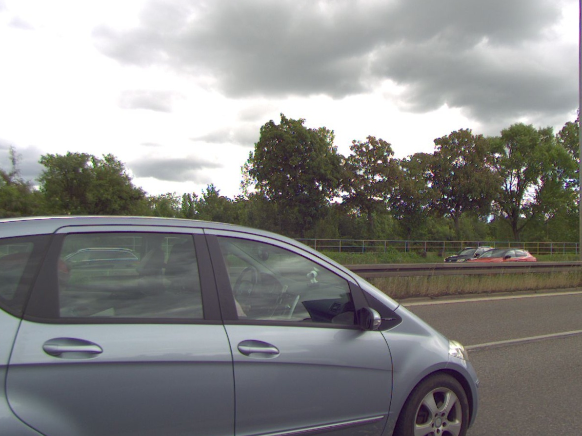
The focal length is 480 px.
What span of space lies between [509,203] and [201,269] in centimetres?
5282

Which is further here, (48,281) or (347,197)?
(347,197)

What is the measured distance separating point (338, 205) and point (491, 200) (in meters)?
19.1

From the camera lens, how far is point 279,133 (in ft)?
120

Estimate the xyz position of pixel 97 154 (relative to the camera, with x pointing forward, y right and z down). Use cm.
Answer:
(2530, -1005, -318)

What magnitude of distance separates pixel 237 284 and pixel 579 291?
524 inches

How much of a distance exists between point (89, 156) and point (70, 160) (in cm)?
161

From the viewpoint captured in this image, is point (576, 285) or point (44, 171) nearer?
point (576, 285)

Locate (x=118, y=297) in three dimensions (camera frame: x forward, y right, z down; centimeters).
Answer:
(362, -130, 58)

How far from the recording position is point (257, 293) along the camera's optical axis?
262 centimetres

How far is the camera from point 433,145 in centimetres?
4590

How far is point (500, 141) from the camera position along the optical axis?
4982 cm

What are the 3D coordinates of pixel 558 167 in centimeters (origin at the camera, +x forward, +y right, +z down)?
(4758, 2668, -483)

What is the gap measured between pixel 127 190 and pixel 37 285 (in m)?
23.5

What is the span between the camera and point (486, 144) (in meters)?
45.8

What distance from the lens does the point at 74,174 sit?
23367 mm

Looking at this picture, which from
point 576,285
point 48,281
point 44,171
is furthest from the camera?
point 44,171

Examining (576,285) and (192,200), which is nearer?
(576,285)

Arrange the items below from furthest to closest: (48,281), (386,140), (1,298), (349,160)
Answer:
(349,160) → (386,140) → (1,298) → (48,281)

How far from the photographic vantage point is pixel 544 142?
156 feet

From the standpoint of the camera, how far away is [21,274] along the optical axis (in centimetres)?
205

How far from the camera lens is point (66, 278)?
2.37 meters

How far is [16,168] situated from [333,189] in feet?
82.0
